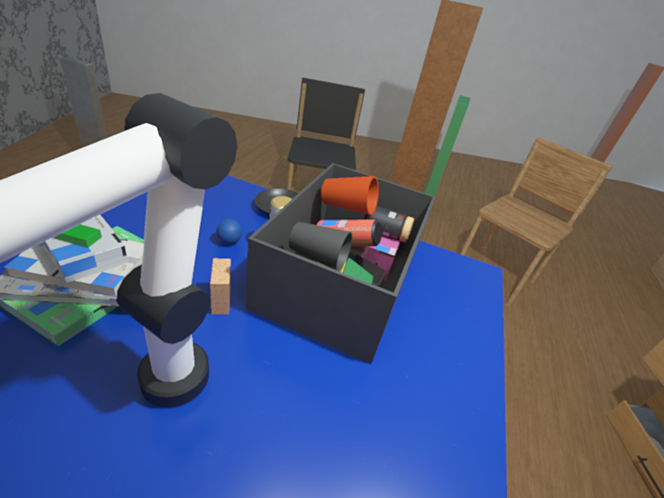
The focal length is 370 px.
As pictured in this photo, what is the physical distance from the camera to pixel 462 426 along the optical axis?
60.0 cm

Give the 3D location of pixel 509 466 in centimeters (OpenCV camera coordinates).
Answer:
(70.2, 86.0, 147.7)

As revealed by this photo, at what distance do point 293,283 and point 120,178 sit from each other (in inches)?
13.50

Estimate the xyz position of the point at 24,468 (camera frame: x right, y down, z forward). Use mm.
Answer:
(-378, 270, 458)

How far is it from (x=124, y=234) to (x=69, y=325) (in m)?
0.252

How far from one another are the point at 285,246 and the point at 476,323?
0.436m

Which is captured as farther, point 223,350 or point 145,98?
point 223,350

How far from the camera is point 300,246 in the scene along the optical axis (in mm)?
685

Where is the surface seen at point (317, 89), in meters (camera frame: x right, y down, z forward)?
(-0.095, -1.049, 2.448)

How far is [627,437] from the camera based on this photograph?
1615 mm

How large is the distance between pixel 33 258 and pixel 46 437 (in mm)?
317

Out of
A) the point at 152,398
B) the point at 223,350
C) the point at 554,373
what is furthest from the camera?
the point at 554,373

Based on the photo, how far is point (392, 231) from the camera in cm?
83.1

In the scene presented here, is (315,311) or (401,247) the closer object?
(315,311)

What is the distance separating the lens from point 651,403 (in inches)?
64.40

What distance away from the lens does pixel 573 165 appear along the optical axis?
6.939ft

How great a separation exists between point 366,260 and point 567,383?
1.635 metres

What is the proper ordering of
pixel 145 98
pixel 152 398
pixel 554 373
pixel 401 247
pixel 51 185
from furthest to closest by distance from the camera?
pixel 554 373, pixel 401 247, pixel 152 398, pixel 145 98, pixel 51 185

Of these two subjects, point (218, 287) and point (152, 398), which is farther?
point (218, 287)

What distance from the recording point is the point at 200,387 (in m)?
0.560

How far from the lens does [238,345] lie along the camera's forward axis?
0.651 m

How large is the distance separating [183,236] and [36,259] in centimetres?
41.8

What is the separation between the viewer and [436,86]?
2017mm
